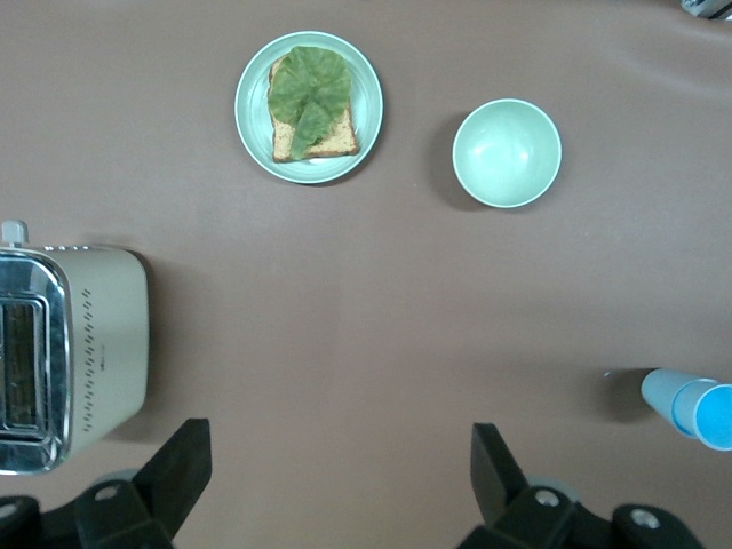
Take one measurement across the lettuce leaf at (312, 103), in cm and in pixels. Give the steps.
Real span ≈ 10.3 cm
Edge pixels: (274, 74), (334, 120)
Span in pixels = sqrt((334 - 274)^2 + (120 - 74)^2) = 76 px
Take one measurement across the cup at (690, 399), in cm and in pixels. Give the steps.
Real span ≈ 7.2 cm
Edge pixels: (682, 433), (696, 375)
Span in pixels = sqrt((696 - 682)^2 + (433 - 375)^2) = 60 px
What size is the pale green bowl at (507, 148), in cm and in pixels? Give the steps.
Real span ≈ 13.5 cm
Edge pixels: (507, 98), (507, 207)
Span in pixels = 207 - 98 = 109 px
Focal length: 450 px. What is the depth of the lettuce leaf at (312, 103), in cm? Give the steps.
Depth = focal length * real span / span in pixels = 450 * 10.3 / 76 = 61.0 cm
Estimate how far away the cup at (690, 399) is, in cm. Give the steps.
Depth = focal length * real span / span in pixels = 450 * 7.2 / 60 = 54.0 cm
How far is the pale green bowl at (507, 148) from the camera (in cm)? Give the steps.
Depth = focal length * real span / span in pixels = 450 * 13.5 / 109 = 55.7 cm
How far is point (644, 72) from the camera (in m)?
0.588
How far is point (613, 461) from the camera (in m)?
0.635
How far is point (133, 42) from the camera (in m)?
0.615
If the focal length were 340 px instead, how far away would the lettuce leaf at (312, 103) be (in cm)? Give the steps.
Depth = focal length * real span / span in pixels = 340 * 10.3 / 76 = 46.1 cm
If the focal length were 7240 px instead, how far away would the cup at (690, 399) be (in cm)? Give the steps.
Depth = focal length * real span / span in pixels = 7240 * 7.2 / 60 = 868.8 cm
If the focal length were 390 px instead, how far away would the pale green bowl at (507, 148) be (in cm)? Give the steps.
Depth = focal length * real span / span in pixels = 390 * 13.5 / 109 = 48.3 cm
